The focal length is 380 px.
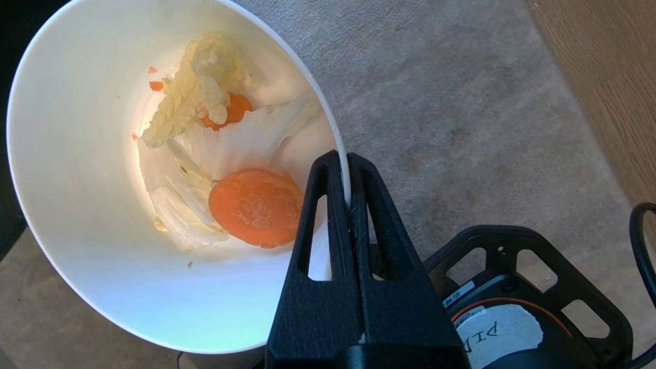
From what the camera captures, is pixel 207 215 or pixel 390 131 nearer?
pixel 207 215

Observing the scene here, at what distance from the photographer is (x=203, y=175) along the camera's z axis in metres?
0.158

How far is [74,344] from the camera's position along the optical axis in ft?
3.022

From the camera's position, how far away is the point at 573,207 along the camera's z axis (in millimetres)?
761

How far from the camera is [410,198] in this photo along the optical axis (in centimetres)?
79.5

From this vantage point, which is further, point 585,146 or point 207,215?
point 585,146

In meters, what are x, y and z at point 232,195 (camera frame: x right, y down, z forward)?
(-0.041, 0.005, 0.157)

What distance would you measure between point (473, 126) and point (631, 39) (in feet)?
0.989

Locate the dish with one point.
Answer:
(85,199)

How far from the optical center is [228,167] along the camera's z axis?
6.16 inches

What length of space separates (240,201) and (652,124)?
0.851 m

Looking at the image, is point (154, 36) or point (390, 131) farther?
point (390, 131)

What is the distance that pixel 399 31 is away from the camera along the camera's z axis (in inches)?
27.51

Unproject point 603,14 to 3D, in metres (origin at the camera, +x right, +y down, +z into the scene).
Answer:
(0.489, -0.303, 0.668)

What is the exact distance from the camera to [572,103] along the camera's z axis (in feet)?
2.322

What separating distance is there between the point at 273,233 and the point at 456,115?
66.0 cm

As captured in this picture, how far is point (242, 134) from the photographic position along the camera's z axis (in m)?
0.154

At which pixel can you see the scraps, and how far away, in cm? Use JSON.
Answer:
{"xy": [219, 165], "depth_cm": 15.7}

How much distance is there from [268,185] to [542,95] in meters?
0.718
